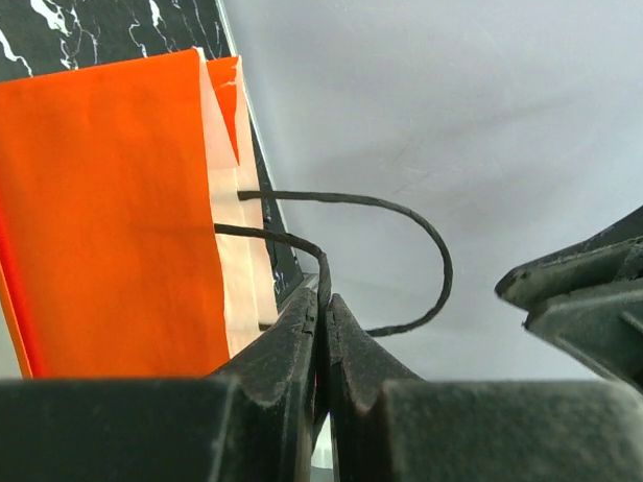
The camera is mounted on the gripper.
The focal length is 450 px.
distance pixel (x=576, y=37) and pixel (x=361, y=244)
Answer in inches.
Around 15.3 in
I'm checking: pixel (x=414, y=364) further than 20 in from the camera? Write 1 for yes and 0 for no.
1
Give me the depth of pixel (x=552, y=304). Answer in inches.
Around 6.0 in
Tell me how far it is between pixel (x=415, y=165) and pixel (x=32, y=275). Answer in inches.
Around 18.7 in
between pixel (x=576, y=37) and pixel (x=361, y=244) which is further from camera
Pixel (x=361, y=244)
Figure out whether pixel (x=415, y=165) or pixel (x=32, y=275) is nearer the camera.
Pixel (x=32, y=275)
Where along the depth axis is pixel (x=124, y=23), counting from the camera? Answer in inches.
Around 18.6 in
